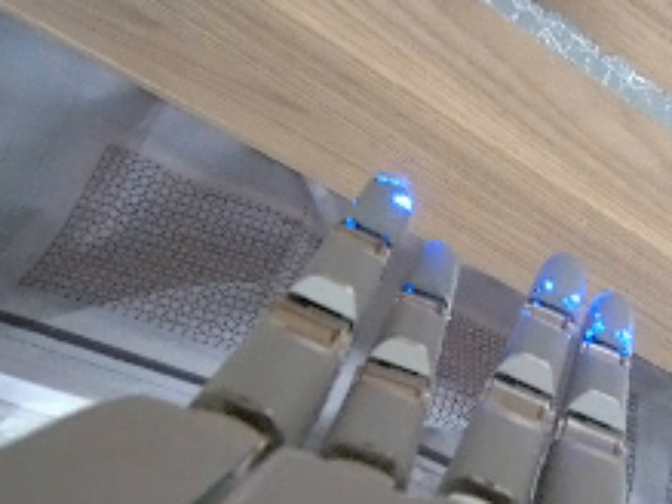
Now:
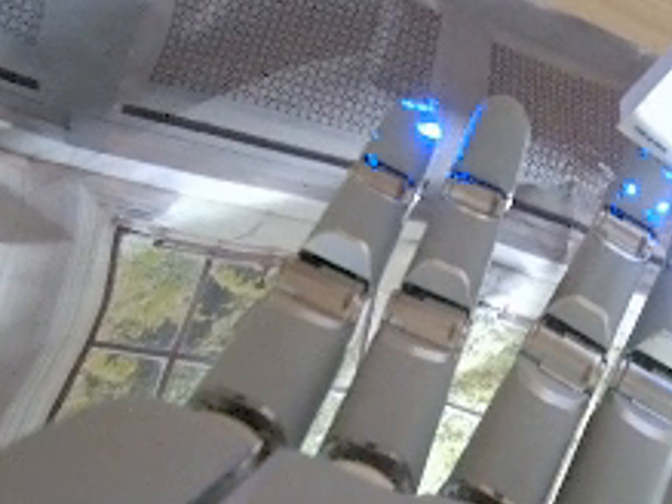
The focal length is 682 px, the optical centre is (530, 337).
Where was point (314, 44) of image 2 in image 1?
[215, 267]
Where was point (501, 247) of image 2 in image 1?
hidden
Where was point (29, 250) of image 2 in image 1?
out of view
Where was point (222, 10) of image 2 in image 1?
[121, 226]
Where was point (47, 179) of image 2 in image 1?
out of view
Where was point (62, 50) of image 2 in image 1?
out of view
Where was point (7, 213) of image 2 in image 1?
out of view
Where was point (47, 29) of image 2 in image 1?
out of view
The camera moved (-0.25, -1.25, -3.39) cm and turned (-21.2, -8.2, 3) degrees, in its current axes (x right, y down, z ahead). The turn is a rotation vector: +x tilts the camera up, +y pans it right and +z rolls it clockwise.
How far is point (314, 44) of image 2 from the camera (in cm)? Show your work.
Same point in image 1: (215, 267)
Lens distortion: small, but non-square pixels can throw off triangulation
Estimated depth ≈ 43.8 cm
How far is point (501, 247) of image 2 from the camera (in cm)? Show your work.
Same point in image 1: hidden, so can't triangulate
Estimated depth ≈ 46.6 cm
